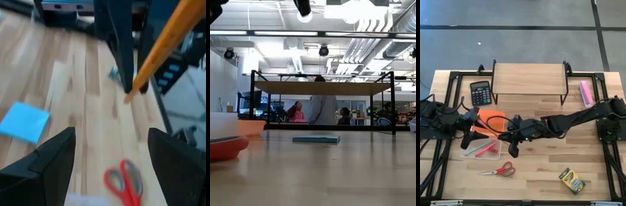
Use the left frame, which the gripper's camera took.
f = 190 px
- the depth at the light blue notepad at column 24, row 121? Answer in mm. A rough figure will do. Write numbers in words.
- three hundred sixty-nine millimetres
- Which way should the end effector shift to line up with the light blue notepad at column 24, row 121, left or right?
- left
